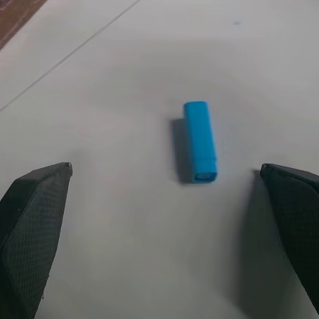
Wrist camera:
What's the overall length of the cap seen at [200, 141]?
3.2 cm
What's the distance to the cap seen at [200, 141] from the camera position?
10.0 cm
